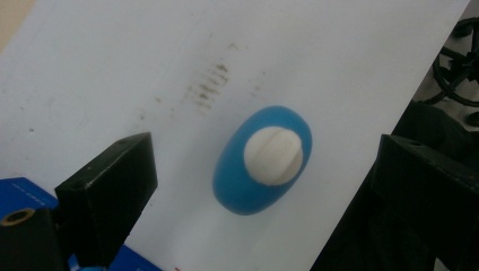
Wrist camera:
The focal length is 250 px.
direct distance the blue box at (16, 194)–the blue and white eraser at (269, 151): 318 mm
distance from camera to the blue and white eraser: 130 mm
